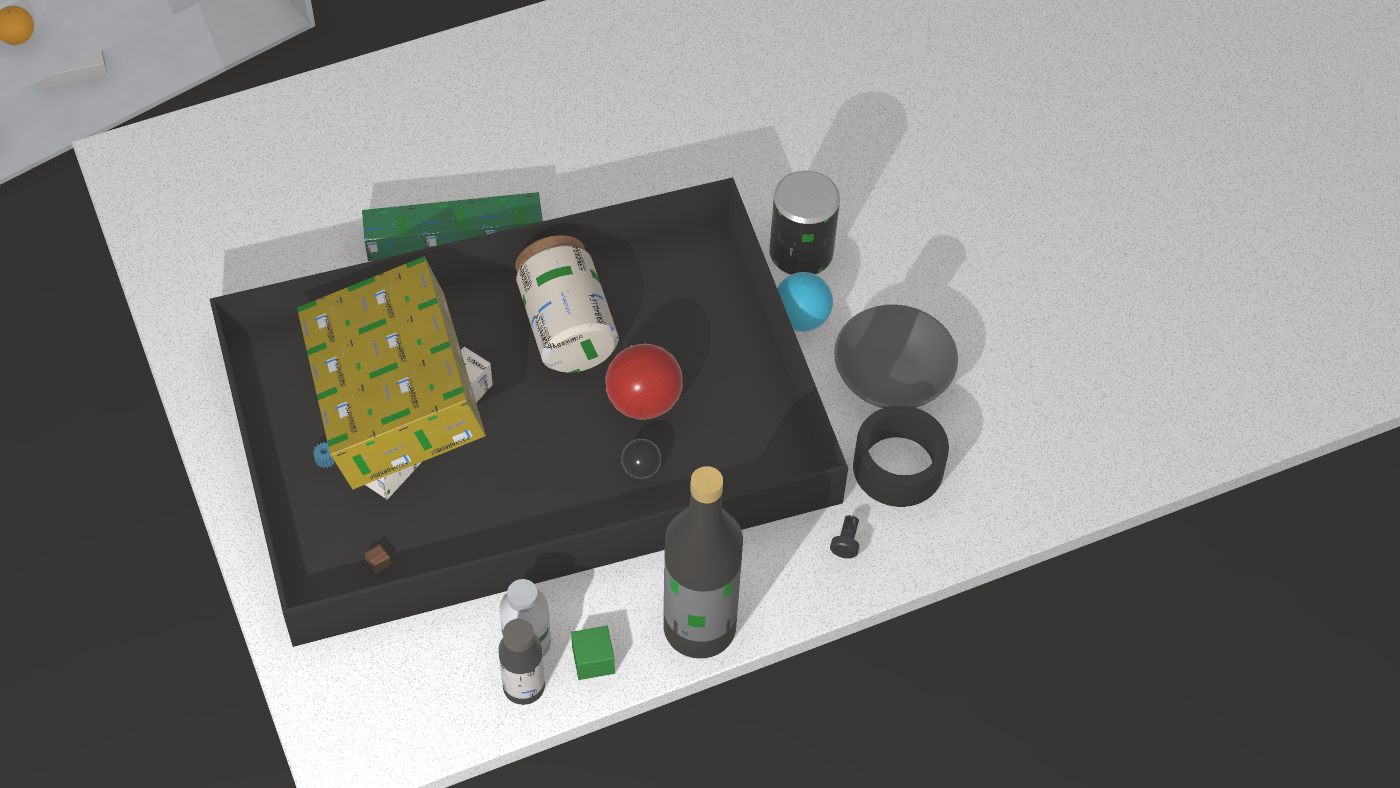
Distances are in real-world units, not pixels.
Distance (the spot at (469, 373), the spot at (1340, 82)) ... 1.14 meters
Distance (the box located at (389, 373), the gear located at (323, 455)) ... 0.14 meters
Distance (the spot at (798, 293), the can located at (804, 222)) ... 0.08 meters
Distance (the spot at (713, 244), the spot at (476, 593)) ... 0.52 meters
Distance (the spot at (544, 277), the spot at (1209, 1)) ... 0.96 meters
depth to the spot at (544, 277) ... 2.46 meters
